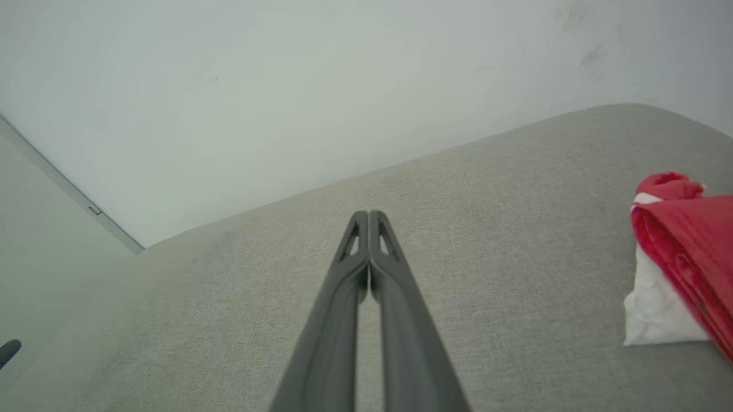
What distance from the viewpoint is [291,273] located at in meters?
0.353

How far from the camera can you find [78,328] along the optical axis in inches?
18.54

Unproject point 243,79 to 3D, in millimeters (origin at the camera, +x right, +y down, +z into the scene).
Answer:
(-277, -281, 629)

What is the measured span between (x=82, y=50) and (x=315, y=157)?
60.7cm

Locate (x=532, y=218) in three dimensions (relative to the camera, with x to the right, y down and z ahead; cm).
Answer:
(16.9, 1.5, 28.1)

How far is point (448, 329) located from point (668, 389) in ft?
0.440

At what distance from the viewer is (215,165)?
0.767 metres

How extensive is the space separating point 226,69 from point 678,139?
0.776m

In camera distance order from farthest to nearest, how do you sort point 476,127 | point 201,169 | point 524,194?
point 201,169, point 476,127, point 524,194

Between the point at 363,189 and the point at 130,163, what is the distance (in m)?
0.764

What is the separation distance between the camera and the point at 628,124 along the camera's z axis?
1.187 ft

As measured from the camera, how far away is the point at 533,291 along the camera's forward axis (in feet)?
0.735

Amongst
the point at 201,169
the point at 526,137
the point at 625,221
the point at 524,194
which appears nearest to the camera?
the point at 625,221

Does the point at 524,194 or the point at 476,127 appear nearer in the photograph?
the point at 524,194

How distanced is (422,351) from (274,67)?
2.211 ft

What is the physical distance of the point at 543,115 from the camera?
60.7cm

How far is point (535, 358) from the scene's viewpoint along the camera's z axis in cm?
19.0

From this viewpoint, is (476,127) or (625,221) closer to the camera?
(625,221)

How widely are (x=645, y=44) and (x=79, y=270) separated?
1602 mm

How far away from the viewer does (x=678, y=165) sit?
0.889 feet

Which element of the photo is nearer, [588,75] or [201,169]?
[588,75]

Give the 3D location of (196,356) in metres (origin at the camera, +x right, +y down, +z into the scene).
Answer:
(-0.189, 0.171, 0.306)

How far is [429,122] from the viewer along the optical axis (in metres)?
0.643
